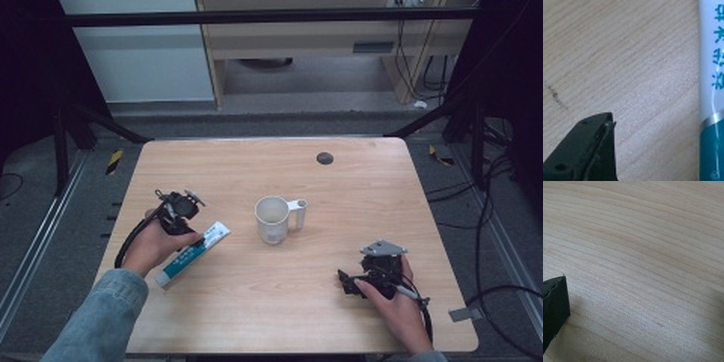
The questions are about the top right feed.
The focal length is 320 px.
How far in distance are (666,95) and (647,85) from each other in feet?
0.036

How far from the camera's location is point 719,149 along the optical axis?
0.425ft

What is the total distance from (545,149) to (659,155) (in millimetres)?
60

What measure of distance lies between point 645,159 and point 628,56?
2.08 inches

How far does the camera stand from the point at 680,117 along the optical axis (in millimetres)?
154

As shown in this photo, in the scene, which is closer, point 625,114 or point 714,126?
point 714,126

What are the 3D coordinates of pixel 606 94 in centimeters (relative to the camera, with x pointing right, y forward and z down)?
(-1.3, 16.4, 0.2)

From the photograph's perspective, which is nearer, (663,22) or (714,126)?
(714,126)

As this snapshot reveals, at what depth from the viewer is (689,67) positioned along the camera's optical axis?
15.6 centimetres

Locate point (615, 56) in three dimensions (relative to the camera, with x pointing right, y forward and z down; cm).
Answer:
(-0.9, 16.5, -1.7)

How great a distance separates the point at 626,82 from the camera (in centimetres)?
16.2

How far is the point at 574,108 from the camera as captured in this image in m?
0.168

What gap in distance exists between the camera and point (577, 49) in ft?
0.559

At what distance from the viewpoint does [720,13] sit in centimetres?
14.0

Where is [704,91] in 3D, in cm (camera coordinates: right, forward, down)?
(3.1, 13.7, 0.0)

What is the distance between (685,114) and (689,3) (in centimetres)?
5.5

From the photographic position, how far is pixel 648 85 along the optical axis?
0.160 metres

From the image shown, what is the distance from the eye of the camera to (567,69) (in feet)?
0.560

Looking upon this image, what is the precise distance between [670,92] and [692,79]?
1.3cm

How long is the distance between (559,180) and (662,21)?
0.110 metres

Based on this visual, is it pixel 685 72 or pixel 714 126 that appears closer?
pixel 714 126
